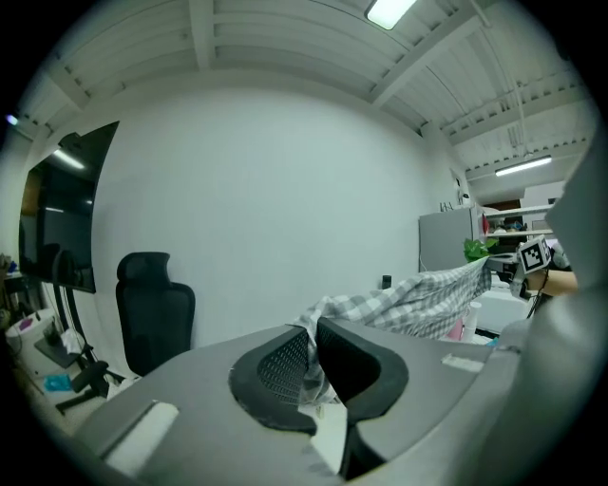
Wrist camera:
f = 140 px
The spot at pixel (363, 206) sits 0.96 metres from the camera.
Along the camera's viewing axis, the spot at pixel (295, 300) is 0.80 metres out.
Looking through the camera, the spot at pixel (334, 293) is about 0.88 metres away.
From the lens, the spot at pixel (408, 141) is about 1.21 metres away.
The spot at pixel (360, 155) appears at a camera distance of 0.97 metres.
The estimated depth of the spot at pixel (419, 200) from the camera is 1.19 metres.
